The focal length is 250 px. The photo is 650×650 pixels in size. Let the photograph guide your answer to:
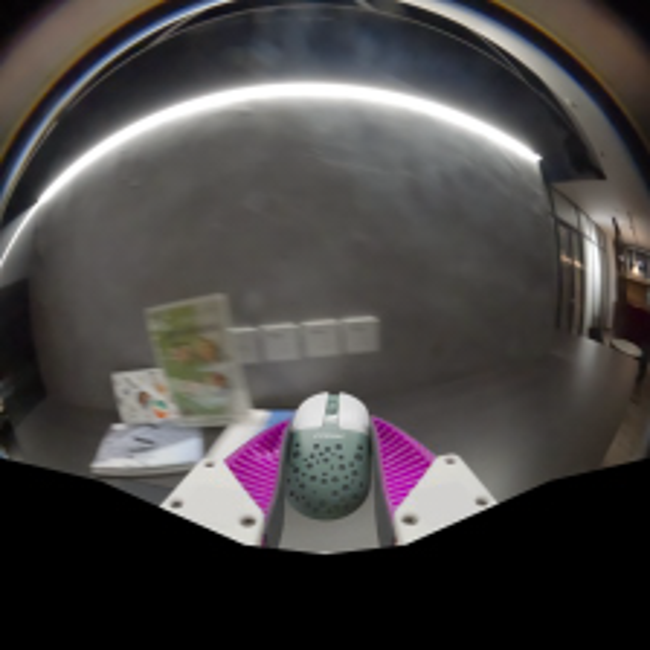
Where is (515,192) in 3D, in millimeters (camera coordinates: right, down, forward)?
(736, -509, 663)

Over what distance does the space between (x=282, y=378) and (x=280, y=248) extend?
332 millimetres

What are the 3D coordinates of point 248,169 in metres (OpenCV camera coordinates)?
(-0.199, -0.397, 0.543)

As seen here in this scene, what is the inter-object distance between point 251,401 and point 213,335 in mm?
229

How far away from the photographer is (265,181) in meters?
0.556

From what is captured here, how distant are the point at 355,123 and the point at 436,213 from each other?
1.176ft

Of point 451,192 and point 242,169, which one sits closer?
point 242,169

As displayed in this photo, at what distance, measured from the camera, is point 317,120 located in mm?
540

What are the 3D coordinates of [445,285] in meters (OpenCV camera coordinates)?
(0.347, -0.111, 0.674)

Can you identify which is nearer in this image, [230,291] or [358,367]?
[230,291]

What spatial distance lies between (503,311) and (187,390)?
3.279ft

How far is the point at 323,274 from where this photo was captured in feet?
2.030

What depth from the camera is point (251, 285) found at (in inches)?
23.53

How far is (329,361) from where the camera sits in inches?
25.96

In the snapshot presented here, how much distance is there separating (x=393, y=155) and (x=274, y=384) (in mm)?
723

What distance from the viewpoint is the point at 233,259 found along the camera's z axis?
58.1 cm

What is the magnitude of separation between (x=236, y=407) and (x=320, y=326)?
29.1 centimetres

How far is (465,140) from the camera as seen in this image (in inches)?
23.86

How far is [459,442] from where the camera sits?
450 mm

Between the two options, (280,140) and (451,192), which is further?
(451,192)

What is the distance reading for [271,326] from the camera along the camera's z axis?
2.030 ft
